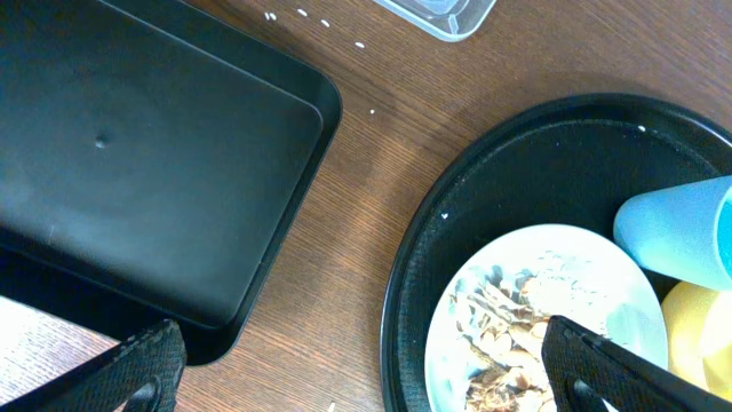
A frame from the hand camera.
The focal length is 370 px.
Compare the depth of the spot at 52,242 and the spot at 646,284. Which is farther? the spot at 646,284
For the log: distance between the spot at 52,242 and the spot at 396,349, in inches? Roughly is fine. 9 inches
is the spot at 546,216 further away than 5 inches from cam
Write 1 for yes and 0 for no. 1
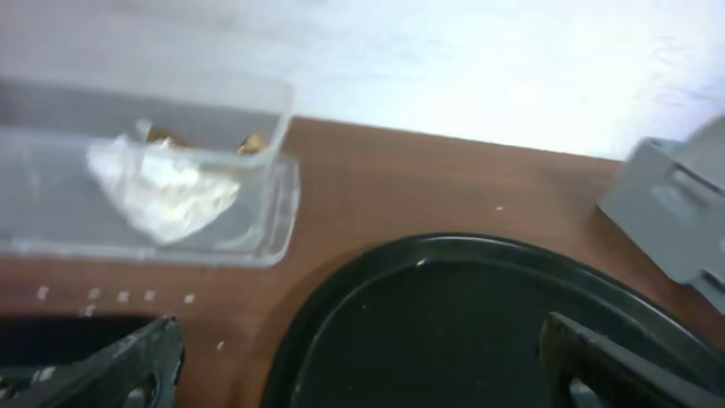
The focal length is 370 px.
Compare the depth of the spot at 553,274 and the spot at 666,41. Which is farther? the spot at 666,41
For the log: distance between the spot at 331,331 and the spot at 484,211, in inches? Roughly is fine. 10 inches
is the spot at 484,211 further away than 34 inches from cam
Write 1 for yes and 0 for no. 0
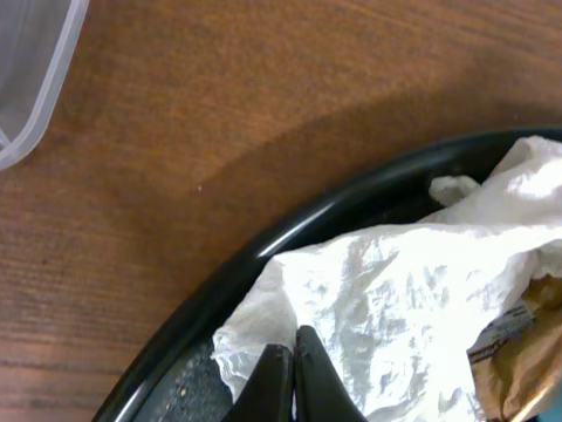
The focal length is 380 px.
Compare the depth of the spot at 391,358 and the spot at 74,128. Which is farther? the spot at 74,128
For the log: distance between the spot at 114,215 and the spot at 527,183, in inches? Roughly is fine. 5 inches
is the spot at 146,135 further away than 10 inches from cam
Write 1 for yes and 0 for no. 0
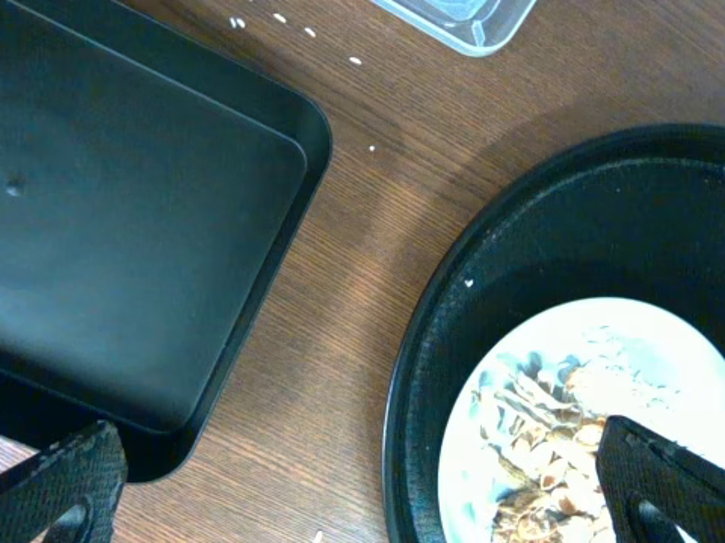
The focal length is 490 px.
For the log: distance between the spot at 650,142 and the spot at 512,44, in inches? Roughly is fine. 4 inches
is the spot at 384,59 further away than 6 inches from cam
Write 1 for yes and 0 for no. 1
